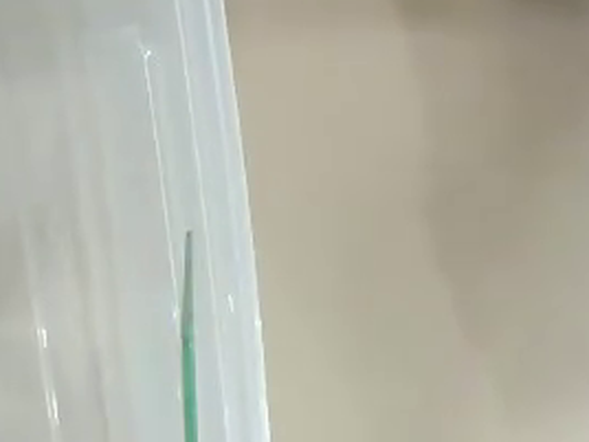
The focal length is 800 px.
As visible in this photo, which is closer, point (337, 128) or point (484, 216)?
point (337, 128)

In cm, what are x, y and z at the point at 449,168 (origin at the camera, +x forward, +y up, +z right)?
(37.3, 2.6, 7.4)

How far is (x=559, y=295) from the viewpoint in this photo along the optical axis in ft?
1.358

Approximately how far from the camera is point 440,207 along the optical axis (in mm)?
372

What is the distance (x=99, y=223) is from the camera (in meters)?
0.297

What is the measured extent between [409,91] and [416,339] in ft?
0.379

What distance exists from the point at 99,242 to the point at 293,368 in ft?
0.337

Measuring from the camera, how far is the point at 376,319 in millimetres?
360

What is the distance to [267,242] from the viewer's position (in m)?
0.331

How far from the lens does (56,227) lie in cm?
28.9

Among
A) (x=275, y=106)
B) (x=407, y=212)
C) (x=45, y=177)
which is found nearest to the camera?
(x=45, y=177)

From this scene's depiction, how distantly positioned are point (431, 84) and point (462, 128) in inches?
1.06

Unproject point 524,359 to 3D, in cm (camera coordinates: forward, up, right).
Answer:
(40.5, -7.0, 12.3)

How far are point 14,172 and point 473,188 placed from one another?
21.4 centimetres

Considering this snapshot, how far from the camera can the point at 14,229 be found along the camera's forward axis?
11.11 inches

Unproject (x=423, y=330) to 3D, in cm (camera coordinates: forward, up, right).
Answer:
(37.3, -5.1, 6.2)

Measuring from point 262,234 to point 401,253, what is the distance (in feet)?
0.234

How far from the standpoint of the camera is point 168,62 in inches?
8.97

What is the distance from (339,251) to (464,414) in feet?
0.379

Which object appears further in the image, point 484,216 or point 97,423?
point 484,216

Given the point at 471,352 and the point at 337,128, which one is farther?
the point at 471,352

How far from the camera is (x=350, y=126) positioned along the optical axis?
1.136 feet

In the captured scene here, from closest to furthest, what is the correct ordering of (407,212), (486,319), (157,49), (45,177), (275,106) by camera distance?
(157,49), (45,177), (275,106), (407,212), (486,319)
